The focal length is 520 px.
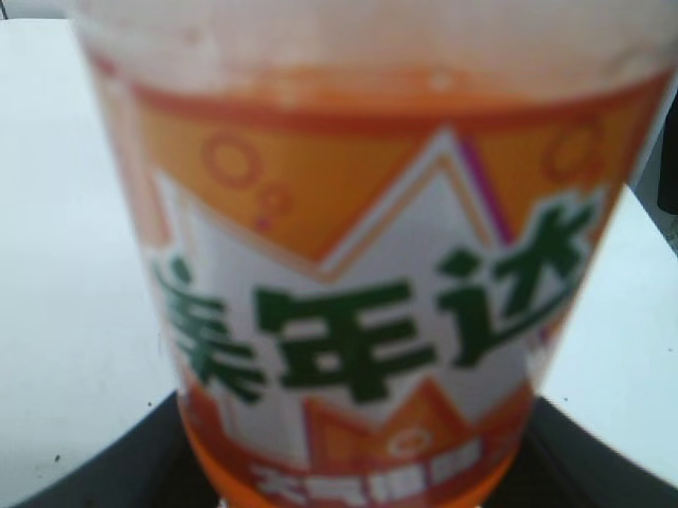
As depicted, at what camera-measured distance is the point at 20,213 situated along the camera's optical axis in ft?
0.871

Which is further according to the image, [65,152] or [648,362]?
[65,152]

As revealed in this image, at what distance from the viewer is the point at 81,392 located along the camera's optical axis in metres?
0.188

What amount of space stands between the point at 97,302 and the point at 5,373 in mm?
41

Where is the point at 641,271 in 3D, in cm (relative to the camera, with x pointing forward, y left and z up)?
(24.1, -13.8, -1.6)

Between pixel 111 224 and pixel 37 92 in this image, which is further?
pixel 37 92

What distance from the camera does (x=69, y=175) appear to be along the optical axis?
0.292 m

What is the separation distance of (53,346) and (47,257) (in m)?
0.055

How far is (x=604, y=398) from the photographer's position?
190 mm

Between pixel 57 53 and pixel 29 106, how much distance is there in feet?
0.299

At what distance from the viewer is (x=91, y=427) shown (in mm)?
178

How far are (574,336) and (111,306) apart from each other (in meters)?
0.190

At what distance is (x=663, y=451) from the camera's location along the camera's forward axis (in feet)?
0.575

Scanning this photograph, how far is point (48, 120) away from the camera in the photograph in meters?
0.338

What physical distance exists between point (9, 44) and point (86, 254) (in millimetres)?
297

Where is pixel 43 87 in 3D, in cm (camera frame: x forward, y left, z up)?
(37.4, 21.0, 10.6)

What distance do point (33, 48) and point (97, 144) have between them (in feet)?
0.596

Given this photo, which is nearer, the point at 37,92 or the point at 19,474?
the point at 19,474

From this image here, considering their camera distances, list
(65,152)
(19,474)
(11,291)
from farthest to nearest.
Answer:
(65,152) > (11,291) > (19,474)

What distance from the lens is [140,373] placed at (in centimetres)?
19.4

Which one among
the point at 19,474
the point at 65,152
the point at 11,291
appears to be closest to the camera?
the point at 19,474

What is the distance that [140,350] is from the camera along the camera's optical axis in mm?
202

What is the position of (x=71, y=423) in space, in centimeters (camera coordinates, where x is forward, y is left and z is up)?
(17.9, 9.1, -6.4)
